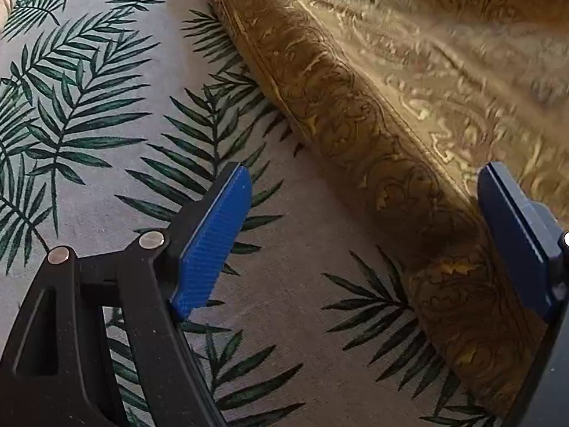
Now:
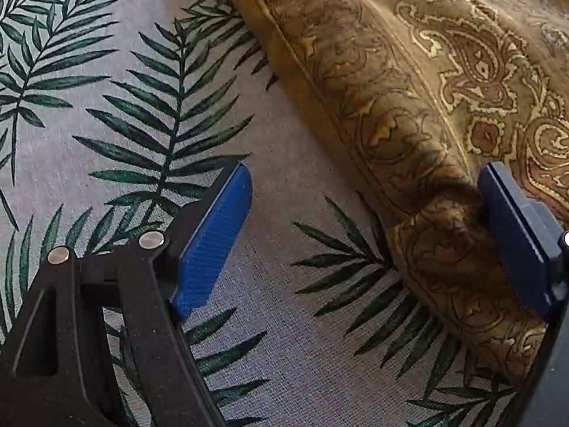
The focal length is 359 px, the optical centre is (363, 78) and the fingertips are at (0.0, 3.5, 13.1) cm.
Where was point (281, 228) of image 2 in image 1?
[312, 278]
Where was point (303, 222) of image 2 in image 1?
[331, 273]
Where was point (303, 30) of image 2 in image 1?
[306, 110]
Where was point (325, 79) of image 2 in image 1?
[329, 155]
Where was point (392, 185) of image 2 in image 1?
[403, 238]
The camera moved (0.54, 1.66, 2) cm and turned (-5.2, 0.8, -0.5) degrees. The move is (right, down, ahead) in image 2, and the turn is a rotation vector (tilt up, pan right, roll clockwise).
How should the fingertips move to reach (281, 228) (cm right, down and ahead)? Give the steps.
Same point in image 1: (312, 278)
Lens distortion: noticeable, but triangulation still works here
Without the rotation = (312, 278) rotated by (5.2, -0.8, 0.5) degrees = (308, 237)
Parallax in x = 308 − 281 = 27 px
Pixels from centre = 308 − 363 = -55 px
Depth = (focal length × move right − pixels from centre × move ahead) / parallax = (359 × 0.54 − (-55) × 2) / 27 = (193.86 − (-110)) / 27 = 303.86 / 27 = 11.3 cm
Right of the camera ≈ -2.8 cm
Down from the camera ≈ 5.2 cm
From the fingertips = (right, down, depth) − fingertips = (-2.8, 5.2, 11.3) − (0.0, 3.5, 13.1) = (-2.8, 1.7, -1.8) cm
Between the fingers? maybe
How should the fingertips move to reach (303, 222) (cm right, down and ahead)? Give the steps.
Same point in image 1: (331, 273)
Lens distortion: noticeable, but triangulation still works here
Without the rotation = (331, 273) rotated by (5.2, -0.8, 0.5) degrees = (326, 233)
Parallax in x = 326 − 303 = 23 px
Pixels from centre = 326 − 363 = -37 px
Depth = (focal length × move right − pixels from centre × move ahead) / parallax = (359 × 0.54 − (-37) × 2) / 23 = (193.86 − (-74)) / 23 = 267.86 / 23 = 11.6 cm
Right of the camera ≈ -2.1 cm
Down from the camera ≈ 5.1 cm
From the fingertips = (right, down, depth) − fingertips = (-2.1, 5.1, 11.6) − (0.0, 3.5, 13.1) = (-2.1, 1.6, -1.5) cm
Between the fingers? maybe
